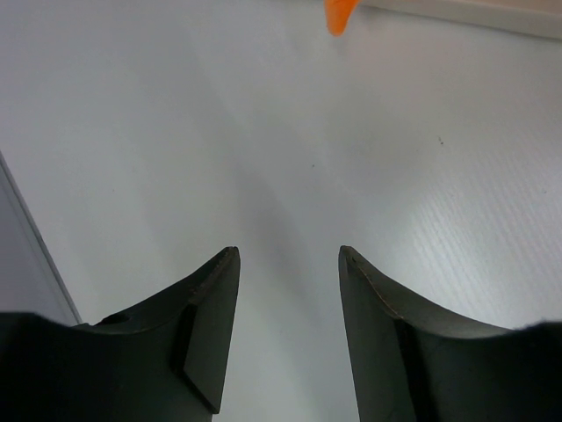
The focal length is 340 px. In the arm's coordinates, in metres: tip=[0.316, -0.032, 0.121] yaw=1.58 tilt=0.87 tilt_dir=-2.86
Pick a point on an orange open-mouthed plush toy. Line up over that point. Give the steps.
Orange open-mouthed plush toy: at (342, 15)
Where the gripper would land: (332, 232)
Error right in the image: about 0.017 m
Error up in the image: about 0.119 m
Image right, in the arm's axes = (cos(yaw), sin(yaw)) = (cos(1.58), sin(1.58)) = (-0.009, 1.000)
Image up, in the arm's axes = (-sin(yaw), cos(yaw)) = (-1.000, -0.009)
Move = error right * image right + error up * image up = 0.017 * (-0.009, 1.000) + 0.119 * (-1.000, -0.009) = (-0.119, 0.016) m
New position = tip + move = (0.316, -0.032) + (-0.119, 0.016) = (0.197, -0.016) m
Length of the move = sqrt((-0.119)^2 + 0.016^2) = 0.120 m
Lined up already (within 0.02 m)? 0.120 >= 0.02, so no
